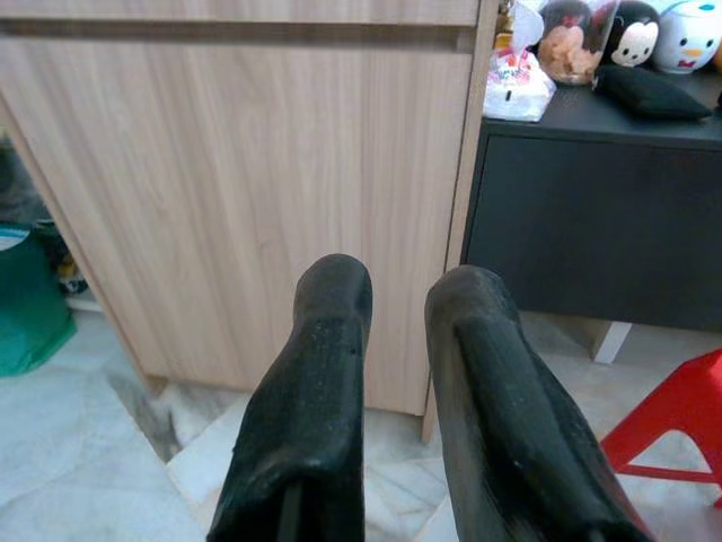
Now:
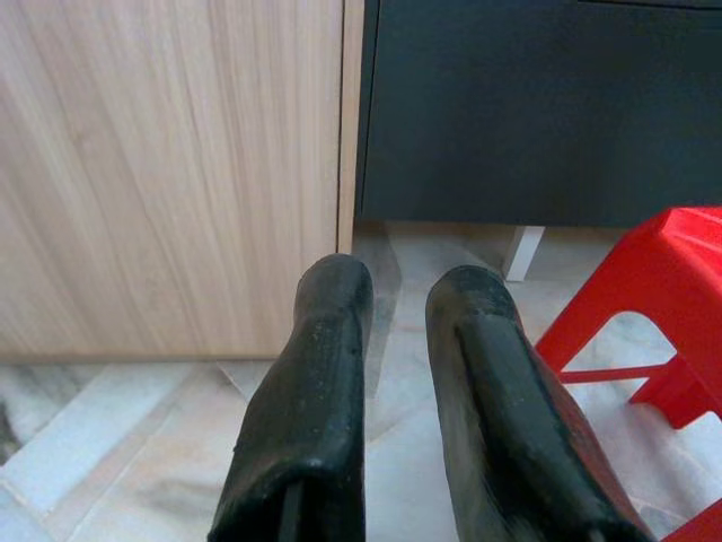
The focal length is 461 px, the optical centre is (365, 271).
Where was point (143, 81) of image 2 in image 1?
[312, 217]
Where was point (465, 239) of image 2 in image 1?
[557, 315]
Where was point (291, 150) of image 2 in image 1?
[409, 266]
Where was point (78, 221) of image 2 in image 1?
[249, 297]
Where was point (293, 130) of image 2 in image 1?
[412, 253]
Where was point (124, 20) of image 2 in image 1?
[306, 183]
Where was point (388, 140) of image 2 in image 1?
[488, 244]
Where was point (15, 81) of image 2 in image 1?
[231, 213]
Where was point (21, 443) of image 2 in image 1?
[182, 446]
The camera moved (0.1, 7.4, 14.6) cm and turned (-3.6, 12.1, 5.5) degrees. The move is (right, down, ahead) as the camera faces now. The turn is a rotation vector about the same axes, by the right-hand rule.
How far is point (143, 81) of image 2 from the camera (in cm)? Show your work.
Match in image 1: (312, 217)
Lens distortion: small
Corrected for the turn = (312, 217) rotated by (3.6, -12.1, -5.5) degrees = (202, 194)
Disparity in y = 194 - 81 = 113 px
Pixels from centre = 194 - 271 = -77 px
Depth = (focal length * move down - pixels from centre * move ahead) / disparity = (461 * 7.4 - (-77) * 14.6) / 113 = (3411.4 - (-1124.2)) / 113 = 4535.6 / 113 = 40.1 cm
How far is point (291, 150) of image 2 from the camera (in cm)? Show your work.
Match in image 1: (409, 266)
Lens distortion: small
Corrected for the turn = (409, 266) rotated by (3.6, -12.1, -5.5) degrees = (309, 237)
Disparity in y = 237 - 150 = 87 px
Pixels from centre = 237 - 271 = -34 px
Depth = (focal length * move down - pixels from centre * move ahead) / disparity = (461 * 7.4 - (-34) * 14.6) / 87 = (3411.4 - (-496.4)) / 87 = 3907.8 / 87 = 44.9 cm
